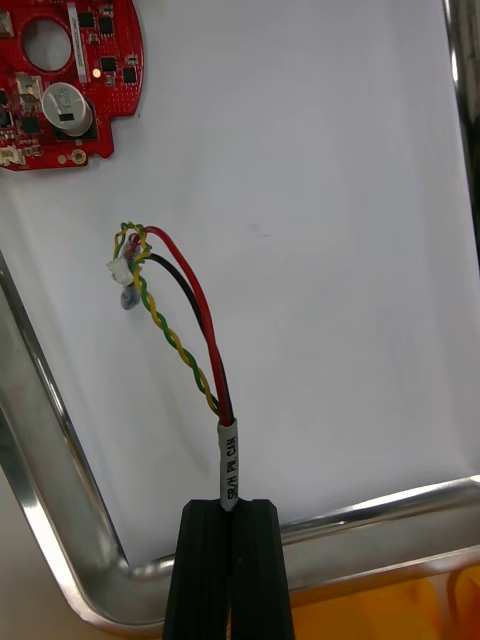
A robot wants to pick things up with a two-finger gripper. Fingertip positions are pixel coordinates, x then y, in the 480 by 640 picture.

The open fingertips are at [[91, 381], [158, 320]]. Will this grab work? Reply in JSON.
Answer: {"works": false, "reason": "misses"}

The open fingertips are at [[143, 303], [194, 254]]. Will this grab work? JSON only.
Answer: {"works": false, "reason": "misses"}

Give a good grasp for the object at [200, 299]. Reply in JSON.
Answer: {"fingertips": [[177, 329], [227, 290]]}

